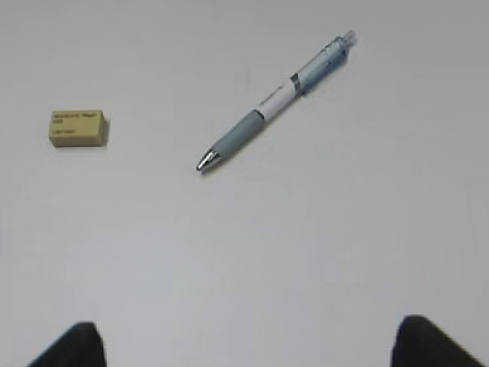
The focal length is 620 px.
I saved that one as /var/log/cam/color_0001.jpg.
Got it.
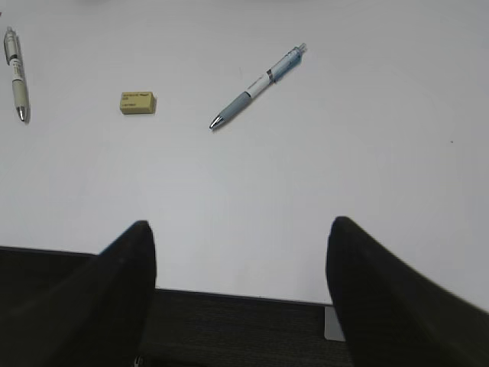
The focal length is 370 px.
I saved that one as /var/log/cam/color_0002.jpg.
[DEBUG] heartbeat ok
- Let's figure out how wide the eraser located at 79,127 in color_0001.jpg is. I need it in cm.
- 2.3 cm
